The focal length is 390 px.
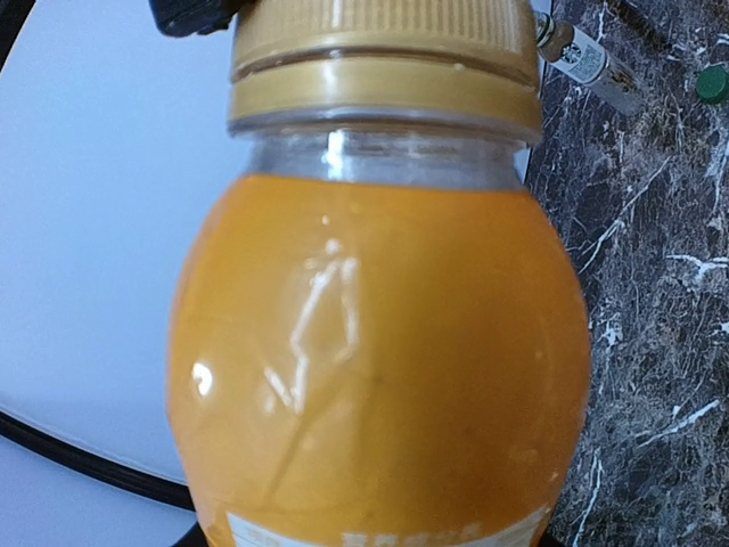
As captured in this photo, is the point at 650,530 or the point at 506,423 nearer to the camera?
the point at 506,423

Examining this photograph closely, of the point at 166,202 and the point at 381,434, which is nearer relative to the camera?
the point at 381,434

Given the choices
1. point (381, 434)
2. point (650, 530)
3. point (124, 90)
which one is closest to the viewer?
point (381, 434)

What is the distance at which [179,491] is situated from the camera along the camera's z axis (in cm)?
51.7

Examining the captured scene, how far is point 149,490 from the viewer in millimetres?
500

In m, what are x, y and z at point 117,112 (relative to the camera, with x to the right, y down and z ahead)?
(-0.362, -0.247, 0.485)

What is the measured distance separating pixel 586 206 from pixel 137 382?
0.670 metres

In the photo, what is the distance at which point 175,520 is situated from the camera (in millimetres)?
475

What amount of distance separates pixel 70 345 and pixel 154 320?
0.529 feet

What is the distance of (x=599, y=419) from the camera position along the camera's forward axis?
311 millimetres

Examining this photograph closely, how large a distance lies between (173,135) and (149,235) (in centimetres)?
15.1

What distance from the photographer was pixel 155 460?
0.527 meters

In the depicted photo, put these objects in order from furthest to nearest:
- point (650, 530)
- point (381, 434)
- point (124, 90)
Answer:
point (124, 90) → point (650, 530) → point (381, 434)

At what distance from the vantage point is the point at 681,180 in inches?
10.91

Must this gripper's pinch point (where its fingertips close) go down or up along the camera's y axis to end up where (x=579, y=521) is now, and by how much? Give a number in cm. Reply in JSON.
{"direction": "down", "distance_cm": 18.3}

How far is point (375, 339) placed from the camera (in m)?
0.045

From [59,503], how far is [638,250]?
0.802m

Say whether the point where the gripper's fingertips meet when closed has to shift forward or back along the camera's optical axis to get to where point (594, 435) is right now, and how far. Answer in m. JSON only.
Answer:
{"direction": "forward", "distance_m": 0.218}

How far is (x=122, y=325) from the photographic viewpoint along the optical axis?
1.671ft

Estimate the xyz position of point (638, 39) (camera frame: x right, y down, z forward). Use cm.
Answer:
(36.4, -30.2, 34.6)

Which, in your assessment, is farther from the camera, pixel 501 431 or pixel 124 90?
pixel 124 90

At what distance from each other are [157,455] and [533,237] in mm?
655

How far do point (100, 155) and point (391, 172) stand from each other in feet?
1.989

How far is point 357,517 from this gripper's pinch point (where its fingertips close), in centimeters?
5.1

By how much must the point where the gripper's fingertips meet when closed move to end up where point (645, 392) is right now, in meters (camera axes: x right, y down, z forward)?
(0.255, 0.050, 0.177)

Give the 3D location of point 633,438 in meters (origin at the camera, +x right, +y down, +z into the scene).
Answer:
(0.247, 0.145, 0.264)

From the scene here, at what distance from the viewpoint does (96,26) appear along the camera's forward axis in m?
0.457
